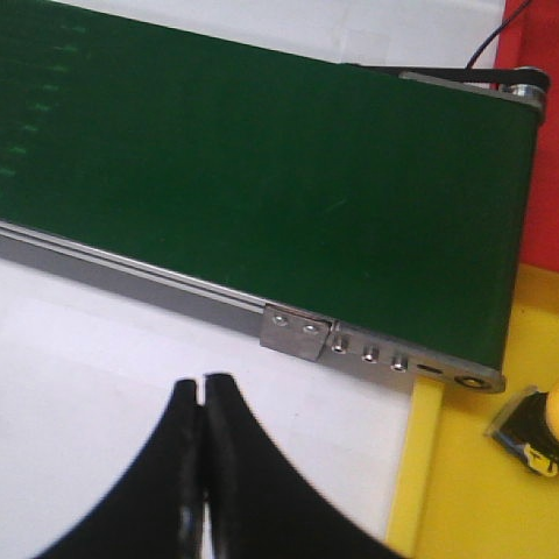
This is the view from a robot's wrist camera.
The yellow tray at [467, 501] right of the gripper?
Yes
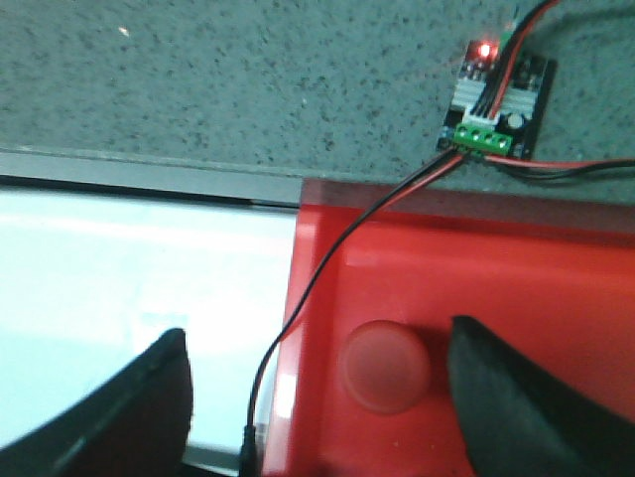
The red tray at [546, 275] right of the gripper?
Yes
